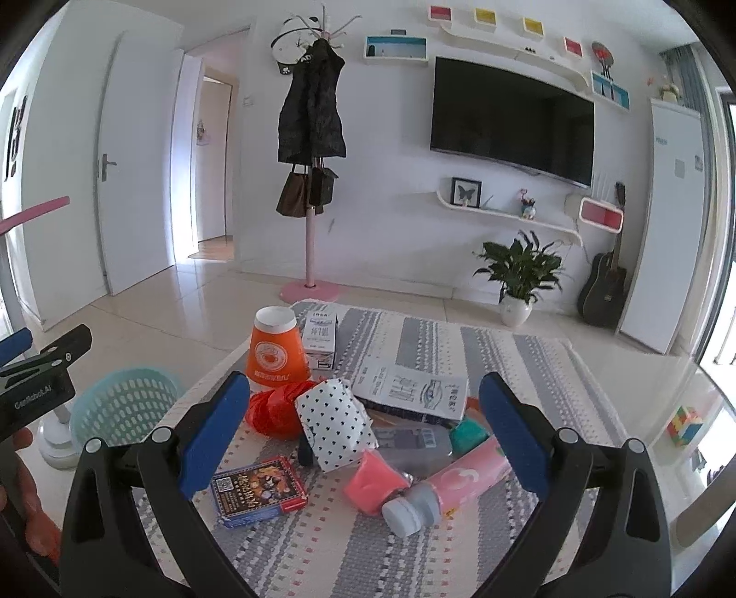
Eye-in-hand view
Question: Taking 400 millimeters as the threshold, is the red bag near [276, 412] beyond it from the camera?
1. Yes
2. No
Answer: 2. No

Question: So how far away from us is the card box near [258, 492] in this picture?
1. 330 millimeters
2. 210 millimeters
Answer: 2. 210 millimeters

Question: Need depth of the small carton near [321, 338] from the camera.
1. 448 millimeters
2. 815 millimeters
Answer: 1. 448 millimeters

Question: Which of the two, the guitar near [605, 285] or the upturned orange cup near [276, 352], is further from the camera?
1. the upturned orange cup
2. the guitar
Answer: 2. the guitar

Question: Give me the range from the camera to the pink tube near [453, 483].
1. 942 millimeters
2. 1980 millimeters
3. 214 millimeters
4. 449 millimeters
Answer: 3. 214 millimeters

